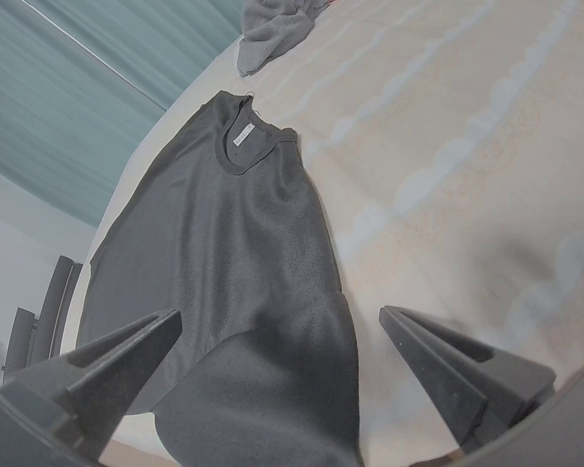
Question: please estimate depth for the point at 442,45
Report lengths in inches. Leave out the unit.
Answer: 4.8

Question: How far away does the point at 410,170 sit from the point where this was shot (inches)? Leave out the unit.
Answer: 4.4

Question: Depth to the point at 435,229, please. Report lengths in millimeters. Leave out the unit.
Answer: 94

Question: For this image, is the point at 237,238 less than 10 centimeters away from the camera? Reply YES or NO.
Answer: NO

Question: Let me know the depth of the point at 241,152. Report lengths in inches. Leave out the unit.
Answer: 9.0

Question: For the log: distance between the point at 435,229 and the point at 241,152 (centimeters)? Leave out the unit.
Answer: 20.2

